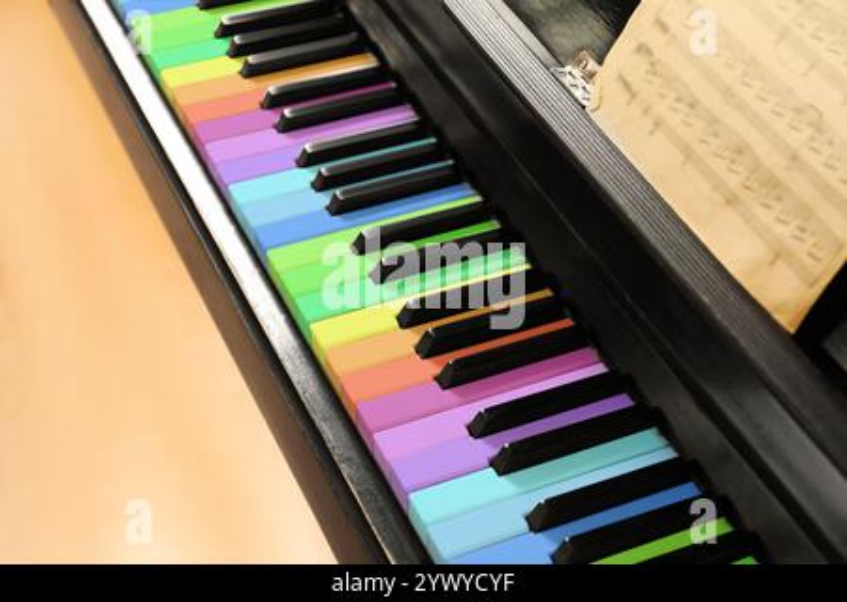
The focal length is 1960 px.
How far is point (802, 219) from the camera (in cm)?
95.5
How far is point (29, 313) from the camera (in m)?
1.330
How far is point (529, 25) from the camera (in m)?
1.139
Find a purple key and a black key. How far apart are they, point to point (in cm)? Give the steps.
Purple key: pixel (482, 448), depth ≈ 103.3 cm
Black key: pixel (625, 535), depth ≈ 99.3 cm
Gap across the image ≈ 8.2 cm
Depth gap = 103.3 - 99.3 = 4.0 cm
Distance = √(gap across the image² + depth gap²) = √(8.2² + 4.0²) = 9.1 cm
